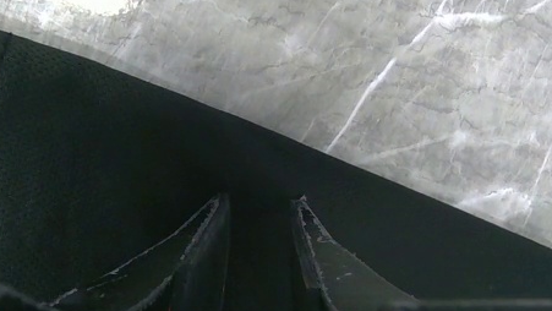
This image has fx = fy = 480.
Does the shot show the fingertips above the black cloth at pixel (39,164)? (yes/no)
no

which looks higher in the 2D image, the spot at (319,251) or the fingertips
the fingertips

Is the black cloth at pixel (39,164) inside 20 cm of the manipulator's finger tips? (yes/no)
yes

